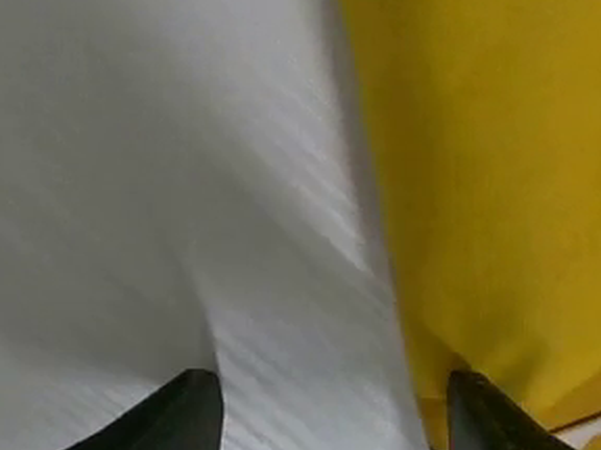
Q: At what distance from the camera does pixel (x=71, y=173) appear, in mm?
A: Approximately 135 millimetres
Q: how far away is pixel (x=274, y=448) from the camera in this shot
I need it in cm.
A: Approximately 16.2 centimetres
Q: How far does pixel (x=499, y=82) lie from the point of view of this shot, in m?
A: Approximately 0.127 metres
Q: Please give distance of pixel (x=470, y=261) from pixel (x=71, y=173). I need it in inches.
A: Approximately 2.7 inches
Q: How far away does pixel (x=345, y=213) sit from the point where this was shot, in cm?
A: Approximately 14.4 centimetres
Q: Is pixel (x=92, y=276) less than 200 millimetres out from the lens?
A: Yes
